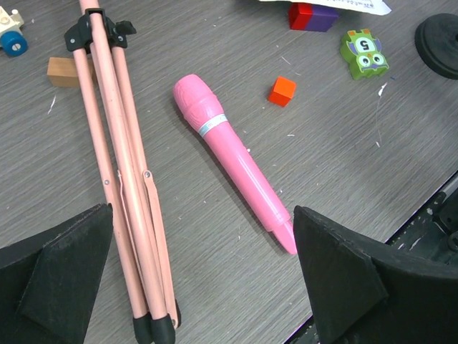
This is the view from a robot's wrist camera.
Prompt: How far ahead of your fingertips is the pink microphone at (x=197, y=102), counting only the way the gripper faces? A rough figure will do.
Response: Roughly 20 centimeters ahead of the tips.

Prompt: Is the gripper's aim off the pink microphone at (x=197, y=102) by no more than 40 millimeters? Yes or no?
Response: No

